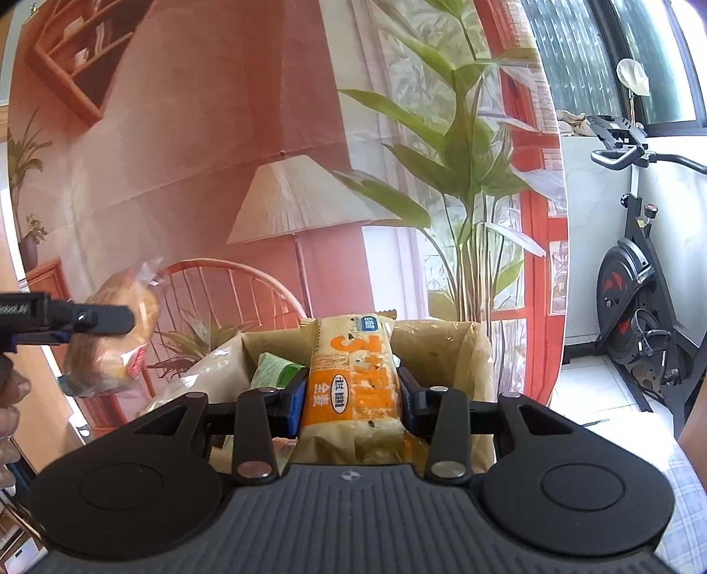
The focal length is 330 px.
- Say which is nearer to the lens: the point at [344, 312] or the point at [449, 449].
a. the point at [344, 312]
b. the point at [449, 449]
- b.
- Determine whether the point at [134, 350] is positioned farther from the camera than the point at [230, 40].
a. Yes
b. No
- b.
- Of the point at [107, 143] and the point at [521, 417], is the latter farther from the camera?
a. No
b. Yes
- a.
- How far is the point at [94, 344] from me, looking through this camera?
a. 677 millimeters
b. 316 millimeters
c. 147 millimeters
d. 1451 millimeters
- c.
